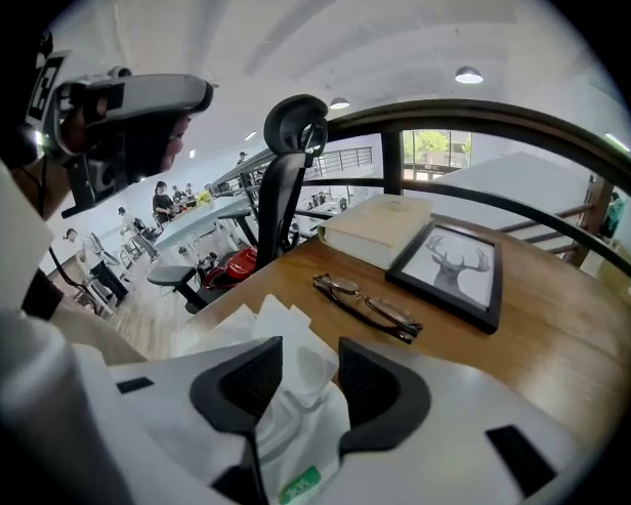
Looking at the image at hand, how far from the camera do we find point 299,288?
226 millimetres

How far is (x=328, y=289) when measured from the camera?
20.7 centimetres

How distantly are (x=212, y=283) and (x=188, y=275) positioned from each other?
15.60 inches

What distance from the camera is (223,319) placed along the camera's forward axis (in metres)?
0.200

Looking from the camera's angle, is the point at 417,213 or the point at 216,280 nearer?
the point at 417,213

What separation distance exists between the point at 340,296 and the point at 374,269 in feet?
0.239

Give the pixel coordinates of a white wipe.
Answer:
(307, 358)

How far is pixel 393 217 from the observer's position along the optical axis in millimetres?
257

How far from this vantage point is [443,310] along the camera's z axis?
145mm

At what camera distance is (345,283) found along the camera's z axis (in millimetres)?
201

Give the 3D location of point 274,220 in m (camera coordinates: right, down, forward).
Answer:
(-0.095, -0.073, 0.344)

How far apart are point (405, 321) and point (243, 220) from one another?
96.8cm

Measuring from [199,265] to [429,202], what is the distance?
7.289 feet

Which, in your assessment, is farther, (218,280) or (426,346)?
(218,280)

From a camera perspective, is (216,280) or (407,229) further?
(216,280)

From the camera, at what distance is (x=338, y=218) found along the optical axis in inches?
11.68

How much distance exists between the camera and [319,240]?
33.3cm

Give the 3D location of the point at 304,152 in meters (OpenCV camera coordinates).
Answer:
(-0.028, -0.276, 0.384)
